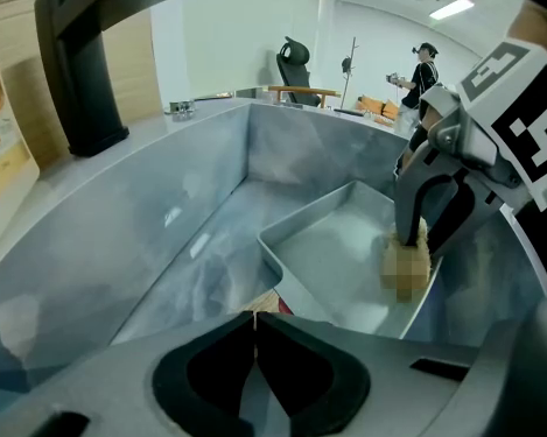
1. More than 30 centimeters between the camera and the steel sink at column 135, row 233?
no
2. Can you tell how far the rectangular metal pan at column 345, row 268 is from the camera (centimetres)? No need to be exact. Number only.
20
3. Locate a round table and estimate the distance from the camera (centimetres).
not found
